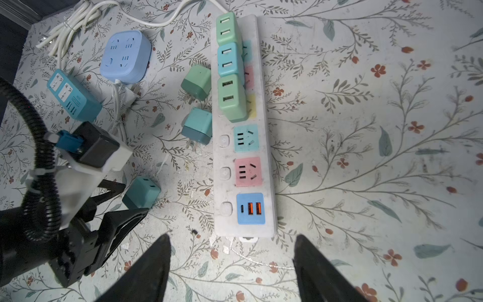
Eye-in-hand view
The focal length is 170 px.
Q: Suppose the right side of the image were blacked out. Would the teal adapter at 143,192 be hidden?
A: No
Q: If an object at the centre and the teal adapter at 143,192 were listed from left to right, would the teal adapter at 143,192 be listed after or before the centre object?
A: Before
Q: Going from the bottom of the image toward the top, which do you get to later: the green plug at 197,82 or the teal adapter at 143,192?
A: The green plug
